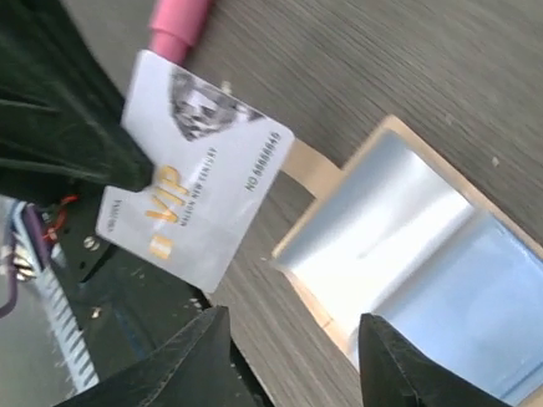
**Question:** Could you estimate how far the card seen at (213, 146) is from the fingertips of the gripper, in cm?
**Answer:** 6.7 cm

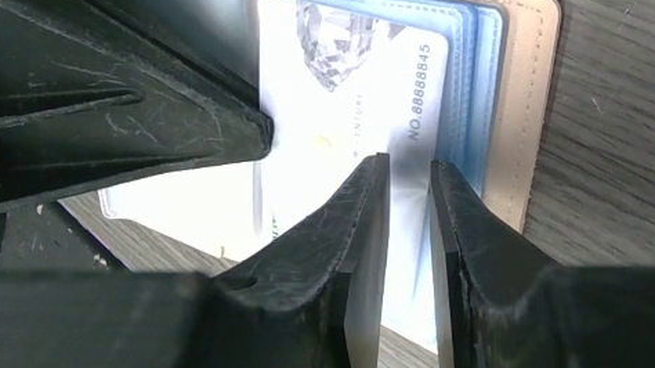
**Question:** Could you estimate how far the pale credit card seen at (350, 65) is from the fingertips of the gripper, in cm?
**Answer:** 3.1 cm

